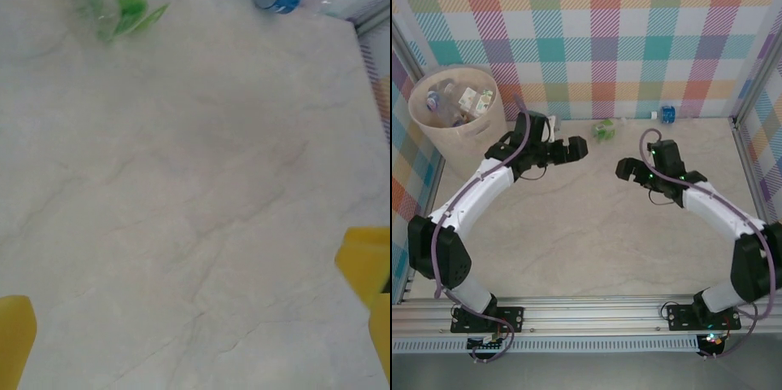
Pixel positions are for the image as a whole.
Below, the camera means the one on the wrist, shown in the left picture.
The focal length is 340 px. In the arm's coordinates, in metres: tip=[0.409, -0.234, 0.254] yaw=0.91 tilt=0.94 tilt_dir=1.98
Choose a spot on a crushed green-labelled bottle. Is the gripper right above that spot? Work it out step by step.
Crushed green-labelled bottle: at (120, 6)
Going straight down, the gripper lands at: (48, 305)
Gap right in the image ~ 0.016 m
Gap up in the image ~ 0.263 m
Image right, in the arm's axes = (cos(yaw), sin(yaw)) = (cos(0.91), sin(0.91)) = (0.614, 0.790)
Image up, in the arm's axes = (-sin(yaw), cos(yaw)) = (-0.790, 0.614)
Move = gap right * image right + gap up * image up = 0.016 * (0.614, 0.790) + 0.263 * (-0.790, 0.614) = (-0.198, 0.174) m
Goal = tip + move = (0.409, -0.234) + (-0.198, 0.174) = (0.211, -0.060) m
Distance to move = sqrt((-0.198)**2 + 0.174**2) = 0.264 m
Lined up (within 0.02 m)? 0.264 >= 0.02, so no
